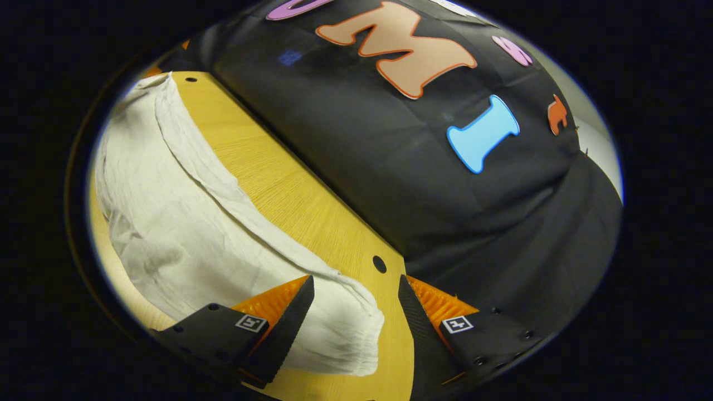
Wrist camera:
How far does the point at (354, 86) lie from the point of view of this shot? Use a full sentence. Seen from the camera, the point at (354, 86) lies at a depth of 34.5 cm.
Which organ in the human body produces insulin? The pancreas
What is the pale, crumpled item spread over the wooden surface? It appears to be a piece of white or cream fabric, possibly a garment.
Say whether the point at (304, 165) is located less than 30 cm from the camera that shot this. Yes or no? no
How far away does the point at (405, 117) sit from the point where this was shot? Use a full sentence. The scene depth at the point at (405, 117) is 37.9 cm.
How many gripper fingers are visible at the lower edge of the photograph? Two gripper fingers are visible.
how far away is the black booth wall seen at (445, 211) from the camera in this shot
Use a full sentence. Seen from the camera, the black booth wall seen at (445, 211) lies at a depth of 48.6 cm.
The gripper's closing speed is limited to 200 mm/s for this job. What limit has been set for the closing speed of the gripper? The closing speed is limited to 200 mm/s.
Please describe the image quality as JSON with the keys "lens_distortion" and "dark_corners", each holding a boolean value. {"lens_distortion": true, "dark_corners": true}
